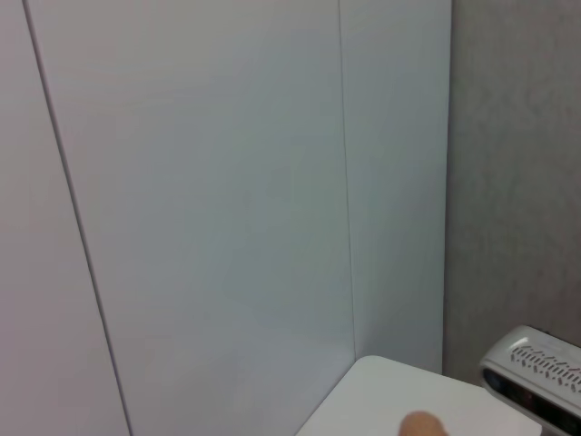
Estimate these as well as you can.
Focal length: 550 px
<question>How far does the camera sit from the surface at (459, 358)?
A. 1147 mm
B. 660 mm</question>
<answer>A. 1147 mm</answer>
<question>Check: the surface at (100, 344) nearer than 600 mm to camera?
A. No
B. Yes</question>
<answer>B. Yes</answer>
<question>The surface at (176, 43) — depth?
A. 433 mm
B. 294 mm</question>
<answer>A. 433 mm</answer>
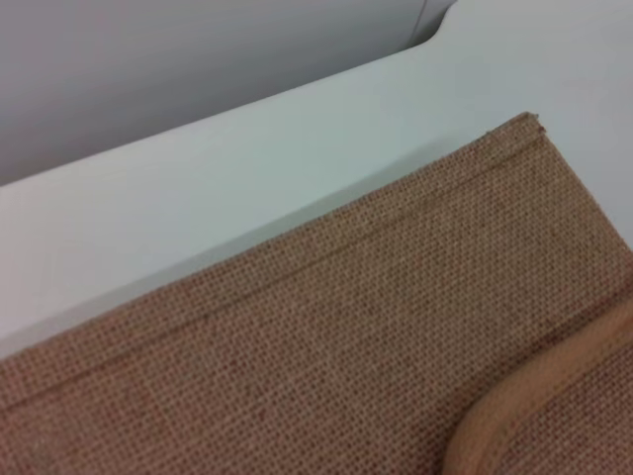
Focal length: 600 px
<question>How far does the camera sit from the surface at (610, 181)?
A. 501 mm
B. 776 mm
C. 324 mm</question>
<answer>C. 324 mm</answer>
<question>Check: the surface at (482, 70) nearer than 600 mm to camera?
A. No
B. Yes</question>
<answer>B. Yes</answer>
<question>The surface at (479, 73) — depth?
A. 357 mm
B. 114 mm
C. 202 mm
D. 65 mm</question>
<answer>A. 357 mm</answer>
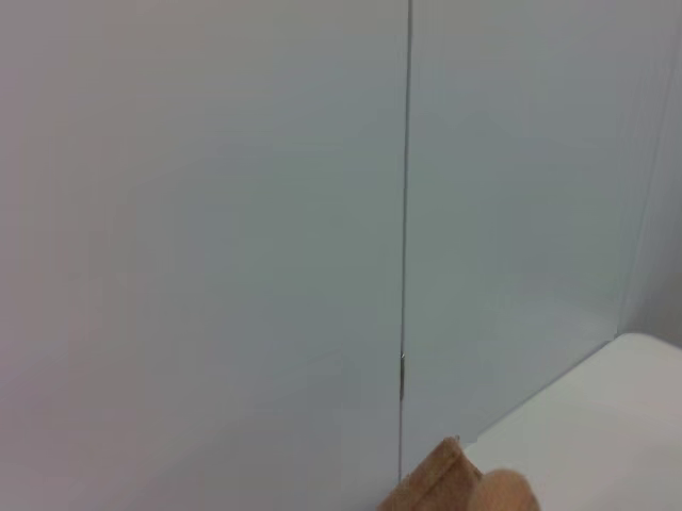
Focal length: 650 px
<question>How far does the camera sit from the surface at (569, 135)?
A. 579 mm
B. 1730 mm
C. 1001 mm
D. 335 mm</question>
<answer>A. 579 mm</answer>
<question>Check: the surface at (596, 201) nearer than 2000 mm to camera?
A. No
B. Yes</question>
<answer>B. Yes</answer>
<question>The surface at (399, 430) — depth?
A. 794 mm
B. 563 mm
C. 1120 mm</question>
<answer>B. 563 mm</answer>
